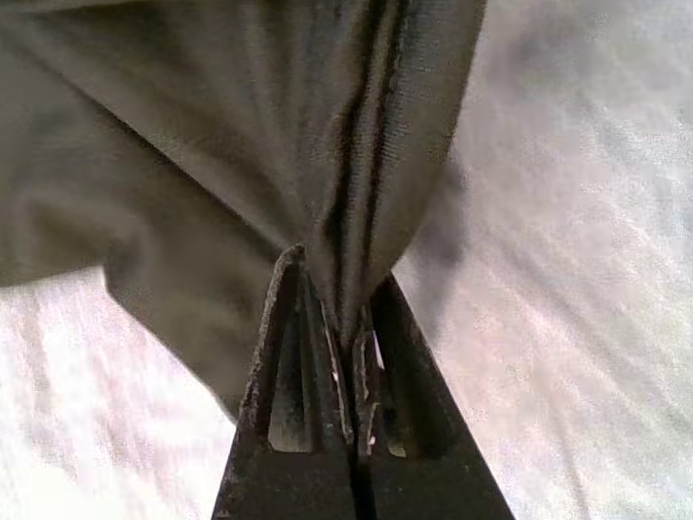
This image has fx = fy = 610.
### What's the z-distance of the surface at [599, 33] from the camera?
about 12 centimeters

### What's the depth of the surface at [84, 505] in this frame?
about 19 centimeters

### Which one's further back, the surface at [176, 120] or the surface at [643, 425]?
the surface at [643, 425]

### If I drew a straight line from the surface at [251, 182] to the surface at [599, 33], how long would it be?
about 7 centimeters

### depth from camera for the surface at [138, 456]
about 18 centimeters

